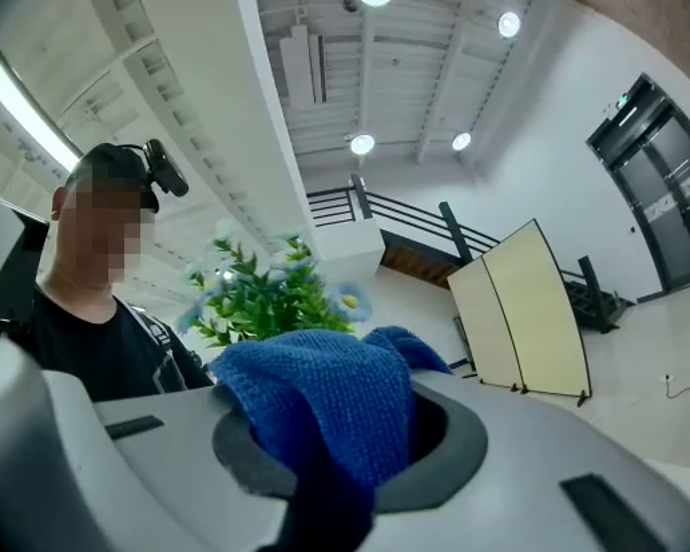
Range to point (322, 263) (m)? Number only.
3.43
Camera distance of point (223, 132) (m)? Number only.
0.99
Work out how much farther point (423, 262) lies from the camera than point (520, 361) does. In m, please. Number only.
2.02
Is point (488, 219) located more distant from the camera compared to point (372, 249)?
yep
